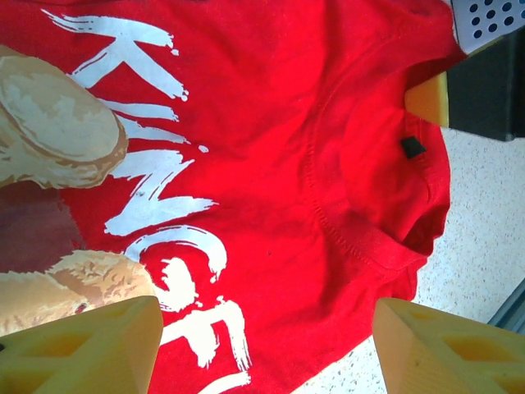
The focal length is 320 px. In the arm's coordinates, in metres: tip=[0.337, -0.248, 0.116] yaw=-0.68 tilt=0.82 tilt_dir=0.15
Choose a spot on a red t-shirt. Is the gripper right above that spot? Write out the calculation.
Red t-shirt: at (268, 197)
Going straight down, the gripper lands at: (172, 277)
Offset right in the picture ≈ 0.062 m
Offset up in the picture ≈ 0.044 m
Picture right, in the arm's axes = (cos(yaw), sin(yaw)) = (cos(-0.68), sin(-0.68)) = (0.778, -0.629)
Picture up, in the arm's axes = (-sin(yaw), cos(yaw)) = (0.629, 0.778)
Move = offset right × picture right + offset up × picture up = 0.062 × (0.778, -0.629) + 0.044 × (0.629, 0.778) = (0.076, -0.005) m
Goal = tip + move = (0.337, -0.248) + (0.076, -0.005) = (0.413, -0.253) m
Length of the move = √(0.076² + (-0.005)²) = 0.076 m
Lined up (within 0.02 m)? 0.076 ≥ 0.02, so no
